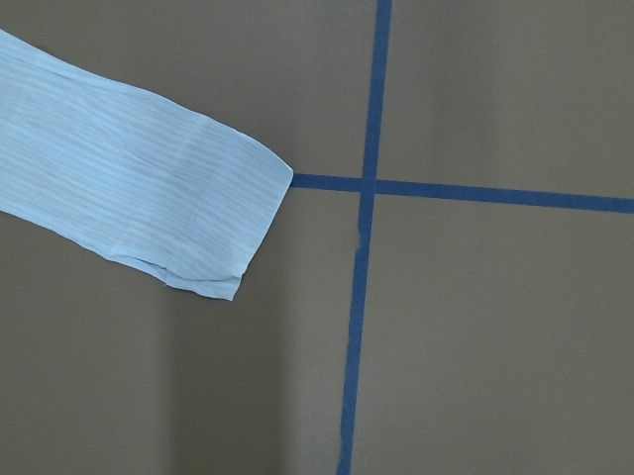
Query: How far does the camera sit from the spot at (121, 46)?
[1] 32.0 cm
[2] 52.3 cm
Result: [1] 32.0 cm
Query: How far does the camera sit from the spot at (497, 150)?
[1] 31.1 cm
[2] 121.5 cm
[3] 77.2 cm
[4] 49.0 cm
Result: [1] 31.1 cm
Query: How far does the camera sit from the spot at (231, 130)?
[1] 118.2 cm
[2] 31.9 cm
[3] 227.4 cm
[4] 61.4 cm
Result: [2] 31.9 cm
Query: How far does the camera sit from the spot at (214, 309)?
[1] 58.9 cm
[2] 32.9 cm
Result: [2] 32.9 cm
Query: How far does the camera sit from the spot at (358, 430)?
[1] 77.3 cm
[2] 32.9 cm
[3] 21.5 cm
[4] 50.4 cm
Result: [2] 32.9 cm
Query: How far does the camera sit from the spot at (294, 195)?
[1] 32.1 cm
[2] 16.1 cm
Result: [1] 32.1 cm
